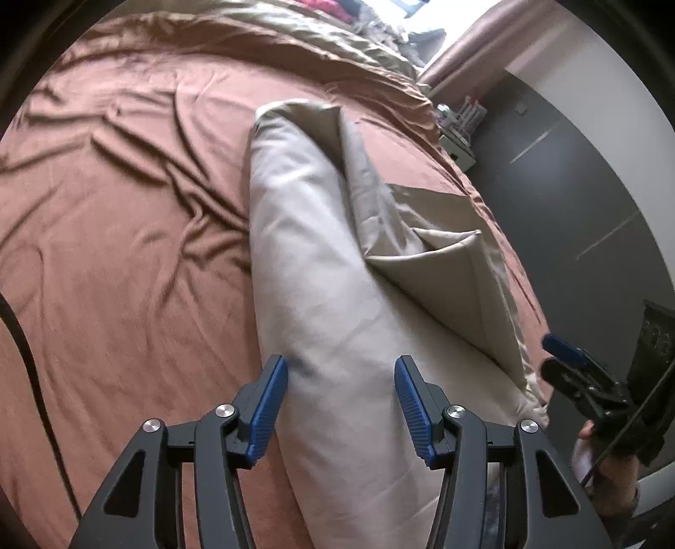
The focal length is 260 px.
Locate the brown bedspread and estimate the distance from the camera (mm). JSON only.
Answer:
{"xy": [127, 236], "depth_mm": 130}

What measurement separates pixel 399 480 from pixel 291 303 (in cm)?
10.1

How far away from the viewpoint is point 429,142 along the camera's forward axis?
0.628 m

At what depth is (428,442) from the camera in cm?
6.9

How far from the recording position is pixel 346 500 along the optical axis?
0.090 m

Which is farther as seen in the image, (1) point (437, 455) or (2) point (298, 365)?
(2) point (298, 365)

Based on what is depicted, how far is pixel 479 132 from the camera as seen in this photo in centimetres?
133.5

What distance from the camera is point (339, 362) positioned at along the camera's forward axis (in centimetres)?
11.6

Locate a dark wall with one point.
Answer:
(569,177)

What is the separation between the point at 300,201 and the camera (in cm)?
16.0

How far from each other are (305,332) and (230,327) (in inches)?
2.27

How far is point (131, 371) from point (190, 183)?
0.499 ft

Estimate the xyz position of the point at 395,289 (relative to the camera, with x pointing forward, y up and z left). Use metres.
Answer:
(0.153, 0.002, -0.034)

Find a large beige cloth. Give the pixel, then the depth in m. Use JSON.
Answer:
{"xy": [320, 270], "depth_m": 0.137}

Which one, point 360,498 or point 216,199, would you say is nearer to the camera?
point 360,498

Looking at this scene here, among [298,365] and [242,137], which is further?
[242,137]

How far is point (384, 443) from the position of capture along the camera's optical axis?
0.102 m

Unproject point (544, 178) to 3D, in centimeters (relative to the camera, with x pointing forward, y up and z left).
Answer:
(104.0, 66.2, -118.4)

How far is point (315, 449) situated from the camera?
4.06 inches

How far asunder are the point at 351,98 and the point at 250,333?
623mm
